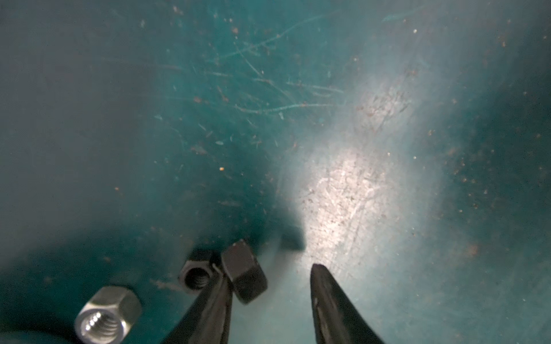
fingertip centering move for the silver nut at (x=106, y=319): Left by 84 mm, down by 21 mm
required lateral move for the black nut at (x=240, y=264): Left
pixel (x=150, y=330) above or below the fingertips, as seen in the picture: Below
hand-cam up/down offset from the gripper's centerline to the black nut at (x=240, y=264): Up by 11 mm
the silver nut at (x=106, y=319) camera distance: 97 mm
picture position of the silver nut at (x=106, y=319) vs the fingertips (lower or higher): Lower
